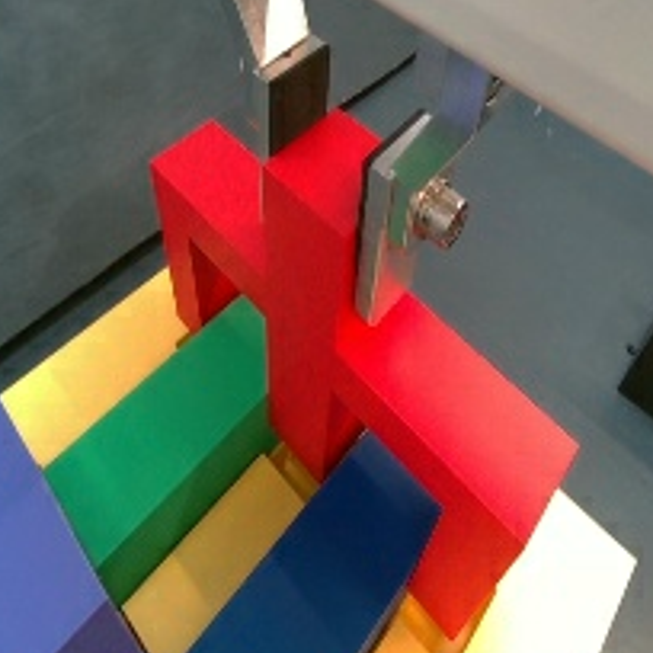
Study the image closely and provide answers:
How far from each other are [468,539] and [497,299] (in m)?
0.232

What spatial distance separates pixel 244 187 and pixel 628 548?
237 millimetres

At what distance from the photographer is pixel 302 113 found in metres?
0.138

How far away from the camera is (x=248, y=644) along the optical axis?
14.8 centimetres

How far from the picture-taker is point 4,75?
0.960 feet

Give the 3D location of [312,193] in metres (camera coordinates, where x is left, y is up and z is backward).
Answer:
(0.004, 0.025, -0.129)

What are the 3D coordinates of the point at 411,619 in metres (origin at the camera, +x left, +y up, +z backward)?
(-0.036, -0.092, -0.210)

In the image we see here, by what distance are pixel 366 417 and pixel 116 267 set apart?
252mm

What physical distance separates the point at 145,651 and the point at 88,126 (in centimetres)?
25.0

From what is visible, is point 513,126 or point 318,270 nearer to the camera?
point 318,270

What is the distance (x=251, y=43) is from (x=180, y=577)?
0.465 ft

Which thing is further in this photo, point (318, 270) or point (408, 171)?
point (318, 270)

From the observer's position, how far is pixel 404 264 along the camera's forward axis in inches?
5.32

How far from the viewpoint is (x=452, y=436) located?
13.6cm

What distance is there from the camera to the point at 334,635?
151 mm

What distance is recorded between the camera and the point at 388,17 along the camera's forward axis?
19.13 inches

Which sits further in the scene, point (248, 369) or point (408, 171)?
point (248, 369)

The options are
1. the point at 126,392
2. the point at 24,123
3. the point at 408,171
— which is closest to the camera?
the point at 408,171

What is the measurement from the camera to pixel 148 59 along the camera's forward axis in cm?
34.5

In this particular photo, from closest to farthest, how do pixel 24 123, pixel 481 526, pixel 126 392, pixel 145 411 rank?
1. pixel 481 526
2. pixel 145 411
3. pixel 126 392
4. pixel 24 123

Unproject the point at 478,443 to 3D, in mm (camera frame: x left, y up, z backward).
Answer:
(-41, -24, -136)

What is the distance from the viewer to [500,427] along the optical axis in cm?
13.9

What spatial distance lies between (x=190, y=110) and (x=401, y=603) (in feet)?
0.950
